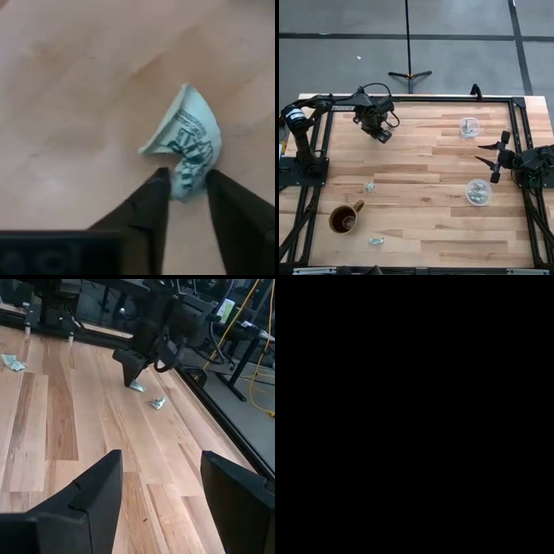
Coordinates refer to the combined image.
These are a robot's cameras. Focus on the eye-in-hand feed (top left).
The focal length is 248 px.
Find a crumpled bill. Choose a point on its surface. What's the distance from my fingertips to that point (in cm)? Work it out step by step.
Where the fingertips would meet: pixel (191, 182), depth ≈ 11.0 cm
Crumpled bill: pixel (186, 145), depth ≈ 9.4 cm
Ahead = object depth - fingertip depth = 9.4 - 11.0 = -1.6 cm
Right of the fingertips ≈ -0.3 cm
Down from the fingertips ≈ -1.7 cm
Total distance = √(ahead² + right² + down²) = √((-1.6)² + (-0.3)² + (-1.7)²) = 2.4 cm
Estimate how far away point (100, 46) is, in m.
0.09
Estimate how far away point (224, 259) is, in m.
0.09
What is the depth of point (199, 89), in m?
0.10
